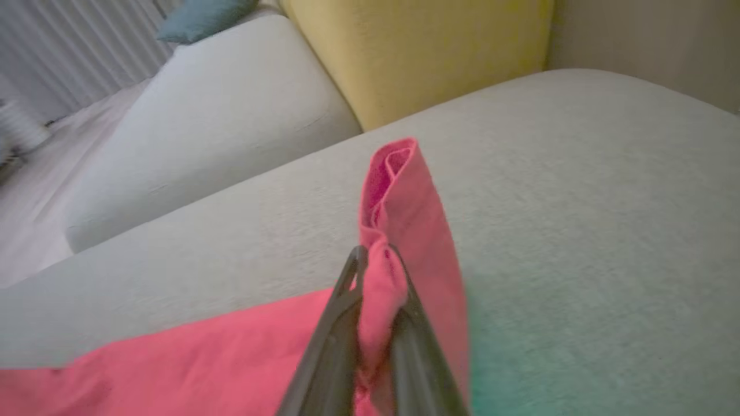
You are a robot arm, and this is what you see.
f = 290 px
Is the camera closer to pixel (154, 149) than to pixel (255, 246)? No.
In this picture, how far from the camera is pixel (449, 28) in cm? 35.9 cm.
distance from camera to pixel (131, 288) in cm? 23.9 cm.
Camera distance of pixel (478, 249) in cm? 18.0 cm.
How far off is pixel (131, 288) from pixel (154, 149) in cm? 36.1 cm.
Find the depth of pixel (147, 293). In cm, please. 22.7 cm.
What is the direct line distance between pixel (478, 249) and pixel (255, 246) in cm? 16.8 cm.
